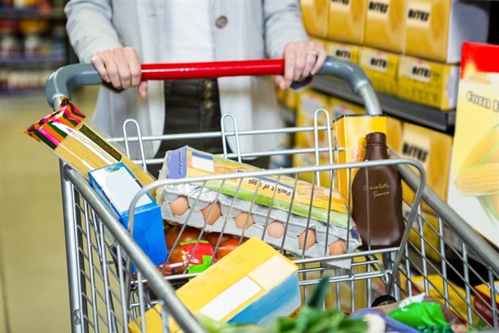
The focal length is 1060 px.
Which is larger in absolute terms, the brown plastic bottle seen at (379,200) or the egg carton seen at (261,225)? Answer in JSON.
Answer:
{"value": "egg carton"}
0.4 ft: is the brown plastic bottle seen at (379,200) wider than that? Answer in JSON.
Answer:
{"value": false}
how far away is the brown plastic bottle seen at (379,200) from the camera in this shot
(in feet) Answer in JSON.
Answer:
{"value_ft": 5.2}
